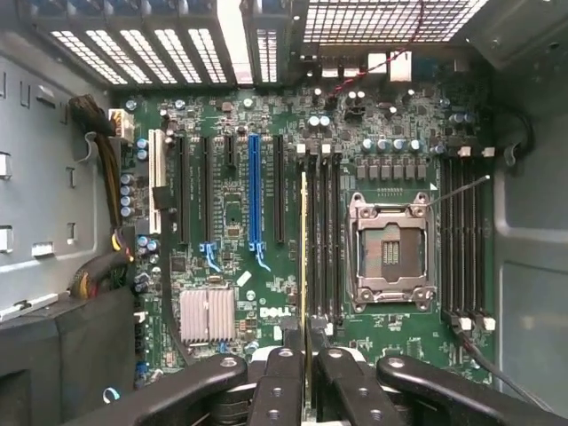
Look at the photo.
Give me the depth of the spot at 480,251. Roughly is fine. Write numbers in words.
two hundred ninety-seven millimetres

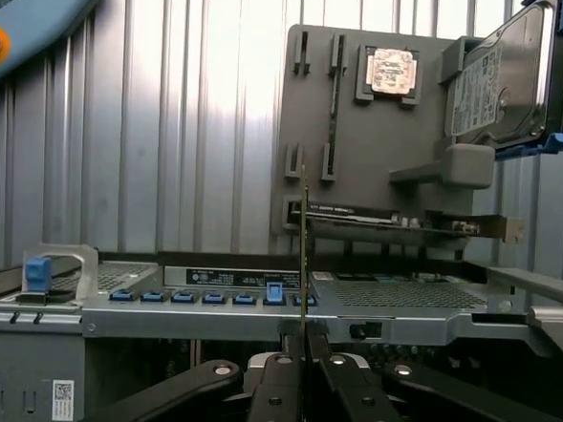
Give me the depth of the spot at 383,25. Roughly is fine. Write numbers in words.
three hundred eighty-seven millimetres

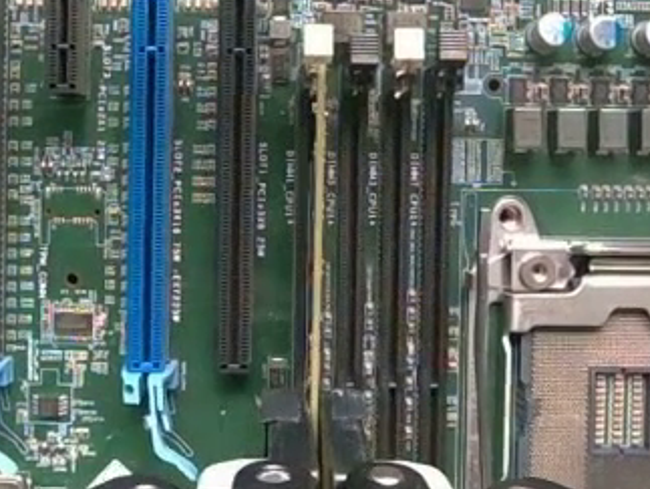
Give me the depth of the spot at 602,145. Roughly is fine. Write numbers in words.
one hundred ninety-two millimetres

